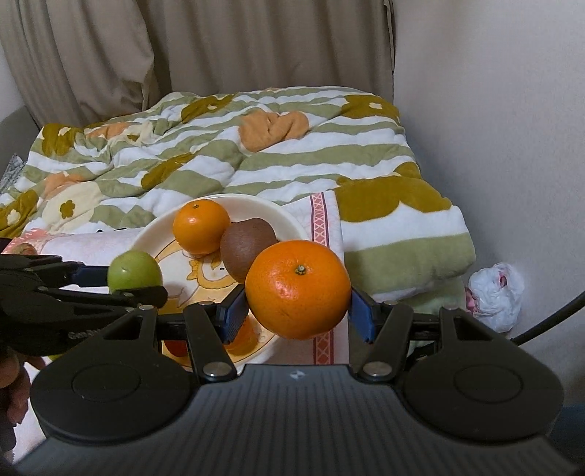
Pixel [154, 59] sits 101.0 cm from the camera.
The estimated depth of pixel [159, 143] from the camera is 86.0 cm.
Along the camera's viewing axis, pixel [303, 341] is 20.5 cm out.
